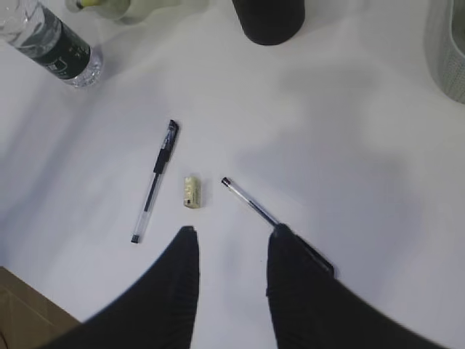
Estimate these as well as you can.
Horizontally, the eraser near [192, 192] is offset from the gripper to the left.
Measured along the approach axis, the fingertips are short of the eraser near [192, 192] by 24.2 cm.
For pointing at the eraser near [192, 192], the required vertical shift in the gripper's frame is down.
